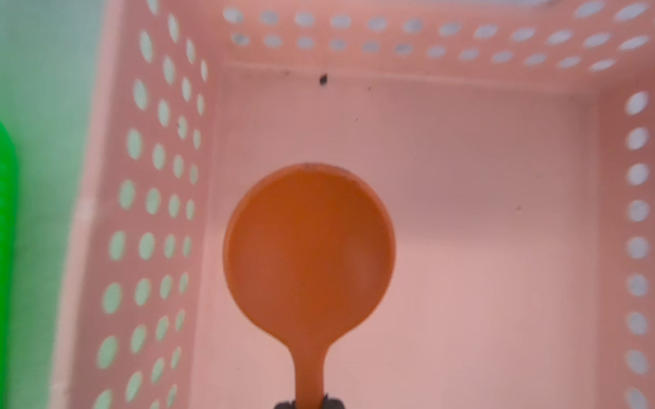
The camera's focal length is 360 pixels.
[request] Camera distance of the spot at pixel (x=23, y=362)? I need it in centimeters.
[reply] 16.1
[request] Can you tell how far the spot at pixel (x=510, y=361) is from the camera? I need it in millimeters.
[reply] 174
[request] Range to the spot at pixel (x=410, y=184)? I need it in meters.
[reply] 0.180
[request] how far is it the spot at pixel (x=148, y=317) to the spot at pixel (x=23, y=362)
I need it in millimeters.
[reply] 97
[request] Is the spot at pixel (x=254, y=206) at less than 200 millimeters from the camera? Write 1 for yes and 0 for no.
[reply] 1
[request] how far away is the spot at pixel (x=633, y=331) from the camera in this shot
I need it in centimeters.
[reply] 15.9
